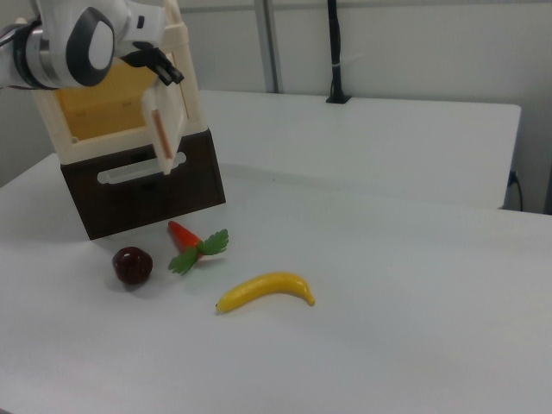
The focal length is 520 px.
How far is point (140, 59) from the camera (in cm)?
92.1
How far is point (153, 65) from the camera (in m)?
0.95
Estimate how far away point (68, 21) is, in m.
0.75
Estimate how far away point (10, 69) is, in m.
0.78
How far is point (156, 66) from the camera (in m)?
0.96
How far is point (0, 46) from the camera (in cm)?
77.3
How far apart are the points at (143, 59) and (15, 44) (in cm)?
21.5
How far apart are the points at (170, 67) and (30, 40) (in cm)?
29.0
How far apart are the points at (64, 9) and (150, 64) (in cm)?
21.5
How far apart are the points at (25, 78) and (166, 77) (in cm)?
24.9
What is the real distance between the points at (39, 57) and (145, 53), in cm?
20.0
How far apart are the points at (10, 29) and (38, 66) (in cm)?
8.8
